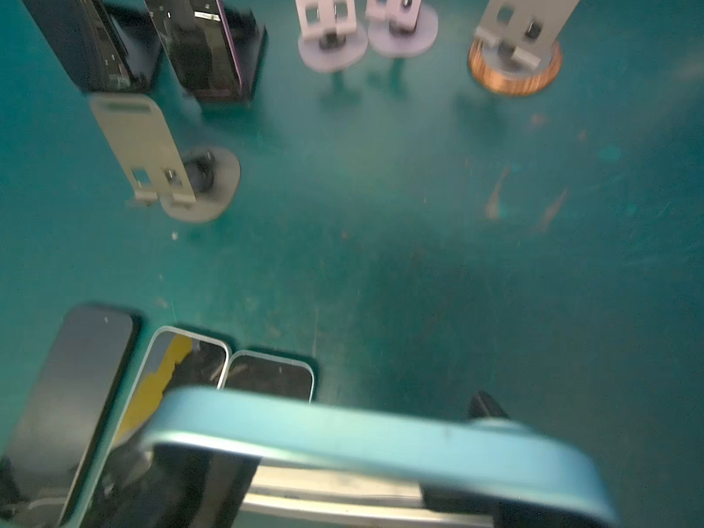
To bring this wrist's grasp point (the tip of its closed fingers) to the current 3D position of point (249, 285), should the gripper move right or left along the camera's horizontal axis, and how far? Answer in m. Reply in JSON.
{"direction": "left", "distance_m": 0.090}

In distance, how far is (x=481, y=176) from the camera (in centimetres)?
27.5

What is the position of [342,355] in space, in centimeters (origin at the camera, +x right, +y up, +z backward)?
(-0.8, -6.7, -24.3)

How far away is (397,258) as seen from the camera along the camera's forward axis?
10.24 inches

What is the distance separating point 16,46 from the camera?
39.6cm

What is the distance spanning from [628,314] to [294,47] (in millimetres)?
417

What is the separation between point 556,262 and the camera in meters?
0.246

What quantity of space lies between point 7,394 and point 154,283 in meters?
0.142

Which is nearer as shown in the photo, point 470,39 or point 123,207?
point 123,207

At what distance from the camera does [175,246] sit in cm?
28.4

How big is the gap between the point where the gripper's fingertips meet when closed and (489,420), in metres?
0.043

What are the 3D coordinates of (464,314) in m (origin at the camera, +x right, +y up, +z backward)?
(0.091, -0.037, -0.242)

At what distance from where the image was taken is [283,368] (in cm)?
23.7

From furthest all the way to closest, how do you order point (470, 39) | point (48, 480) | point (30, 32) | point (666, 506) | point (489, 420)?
point (30, 32) → point (470, 39) → point (48, 480) → point (666, 506) → point (489, 420)

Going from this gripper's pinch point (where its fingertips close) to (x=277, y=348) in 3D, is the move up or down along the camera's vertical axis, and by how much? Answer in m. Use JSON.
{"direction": "down", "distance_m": 0.020}

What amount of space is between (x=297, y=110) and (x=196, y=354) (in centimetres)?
24.9

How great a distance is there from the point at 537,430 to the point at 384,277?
0.147m

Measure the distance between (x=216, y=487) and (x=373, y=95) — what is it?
0.334 meters

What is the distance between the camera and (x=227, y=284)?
269 mm

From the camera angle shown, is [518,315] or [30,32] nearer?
[518,315]

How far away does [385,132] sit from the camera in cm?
29.8

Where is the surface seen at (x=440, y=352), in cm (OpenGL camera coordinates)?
(6.9, -6.3, -23.6)

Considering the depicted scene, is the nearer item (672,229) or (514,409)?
(514,409)

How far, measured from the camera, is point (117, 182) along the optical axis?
1.025ft

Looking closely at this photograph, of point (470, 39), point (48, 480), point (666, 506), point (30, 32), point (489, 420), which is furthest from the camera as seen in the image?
point (30, 32)

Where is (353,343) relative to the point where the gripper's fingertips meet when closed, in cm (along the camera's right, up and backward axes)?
(0.2, -1.5, -14.7)

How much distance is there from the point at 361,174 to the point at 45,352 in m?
0.323
